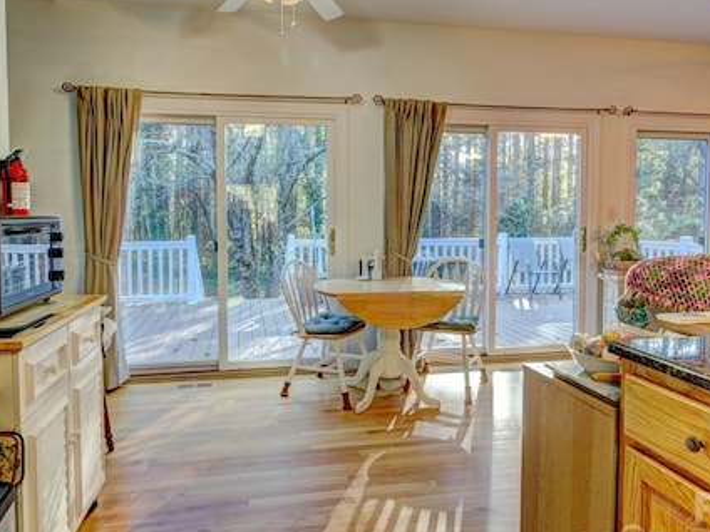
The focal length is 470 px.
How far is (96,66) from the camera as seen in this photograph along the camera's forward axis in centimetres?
308

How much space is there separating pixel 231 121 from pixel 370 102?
41.5 inches

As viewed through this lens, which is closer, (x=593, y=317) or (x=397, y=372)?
(x=397, y=372)

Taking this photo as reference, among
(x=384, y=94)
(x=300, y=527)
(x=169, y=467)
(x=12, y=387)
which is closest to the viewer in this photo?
(x=12, y=387)

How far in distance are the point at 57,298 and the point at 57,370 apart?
18.4 inches

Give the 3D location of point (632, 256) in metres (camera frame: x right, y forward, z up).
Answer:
(2.23, 3.93, 0.09)

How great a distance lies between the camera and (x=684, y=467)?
1.02 meters

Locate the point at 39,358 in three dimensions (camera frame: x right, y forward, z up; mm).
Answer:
(-995, 1456, -290)

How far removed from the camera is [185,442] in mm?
2569

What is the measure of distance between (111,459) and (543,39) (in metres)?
4.14

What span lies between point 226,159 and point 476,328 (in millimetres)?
2146

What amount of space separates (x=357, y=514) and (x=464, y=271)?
2.24 m

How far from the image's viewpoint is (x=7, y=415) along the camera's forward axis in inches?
52.7

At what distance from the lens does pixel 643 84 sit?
3.97 metres

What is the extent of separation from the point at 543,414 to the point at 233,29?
3.11 metres

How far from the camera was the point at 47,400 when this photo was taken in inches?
60.3

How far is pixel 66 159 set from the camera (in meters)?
3.13

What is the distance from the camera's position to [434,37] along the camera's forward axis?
3.56 metres

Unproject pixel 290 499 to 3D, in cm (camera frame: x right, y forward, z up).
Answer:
(-29, 211, -101)

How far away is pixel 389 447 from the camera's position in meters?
2.57

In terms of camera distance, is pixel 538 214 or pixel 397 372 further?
pixel 538 214

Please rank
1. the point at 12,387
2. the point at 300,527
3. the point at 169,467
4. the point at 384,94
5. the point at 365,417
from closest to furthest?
1. the point at 12,387
2. the point at 300,527
3. the point at 169,467
4. the point at 365,417
5. the point at 384,94

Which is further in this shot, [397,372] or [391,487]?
[397,372]
